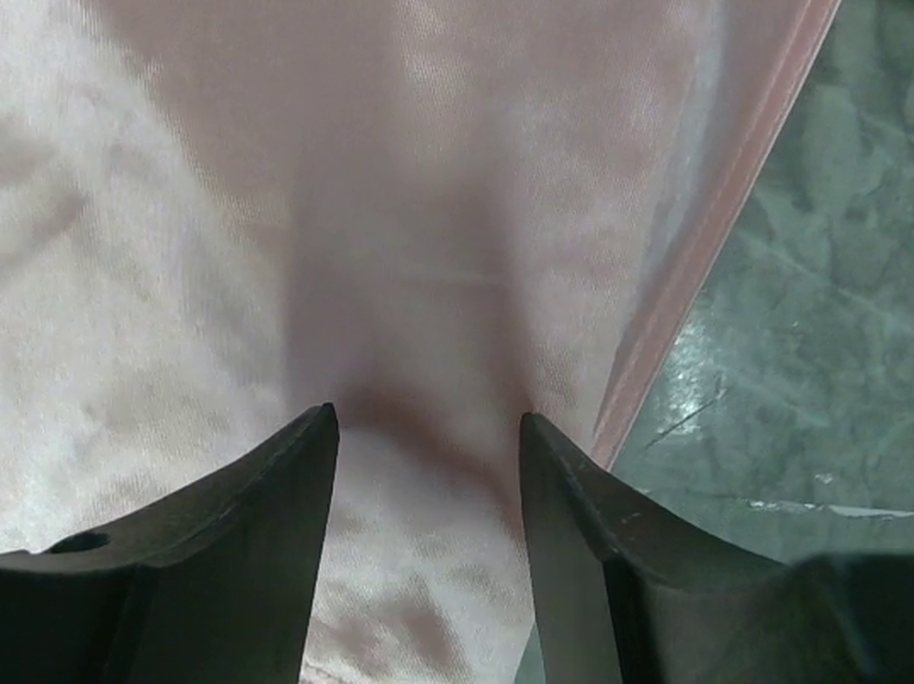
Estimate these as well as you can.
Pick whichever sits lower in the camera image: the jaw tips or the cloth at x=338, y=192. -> the jaw tips
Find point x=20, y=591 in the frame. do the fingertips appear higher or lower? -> higher
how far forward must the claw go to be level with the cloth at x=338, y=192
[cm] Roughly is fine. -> roughly 4 centimetres
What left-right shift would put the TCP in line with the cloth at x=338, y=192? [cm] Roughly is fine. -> 2 centimetres left
